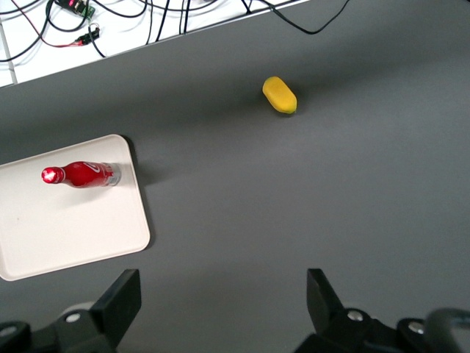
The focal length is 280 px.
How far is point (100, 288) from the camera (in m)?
0.643
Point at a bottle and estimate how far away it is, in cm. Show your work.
Position in the image: (78, 174)
Endpoints: (81, 161), (81, 187)
Apparent size = 187 - 161 = 26 px
Physical size ≈ 4.9 cm
Depth = focal length × physical size / apparent size = 280 × 4.9 / 26 = 52.8 cm
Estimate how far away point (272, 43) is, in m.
0.610
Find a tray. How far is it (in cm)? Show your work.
Position in the image: (57, 227)
Endpoints: (50, 152), (77, 265)
Apparent size = √((77 - 50)² + (265 - 152)²) = 116 px
Physical size ≈ 26.9 cm
Depth = focal length × physical size / apparent size = 280 × 26.9 / 116 = 64.9 cm
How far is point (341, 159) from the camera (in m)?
0.598
